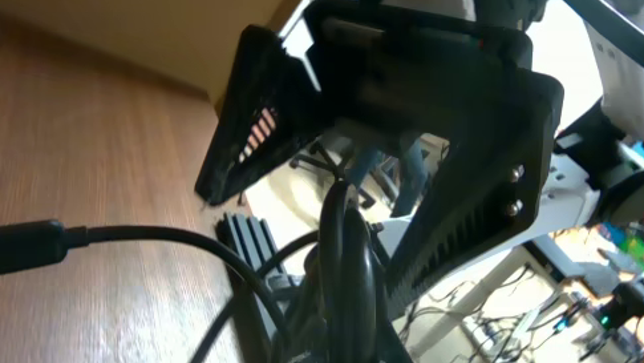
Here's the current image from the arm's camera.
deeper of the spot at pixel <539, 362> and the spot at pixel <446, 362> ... spot at pixel <539, 362>
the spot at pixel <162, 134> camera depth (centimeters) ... 63.8
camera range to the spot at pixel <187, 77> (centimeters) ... 79.9
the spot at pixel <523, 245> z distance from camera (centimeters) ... 124.1
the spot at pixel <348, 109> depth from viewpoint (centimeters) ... 21.1
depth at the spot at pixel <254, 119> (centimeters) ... 19.3
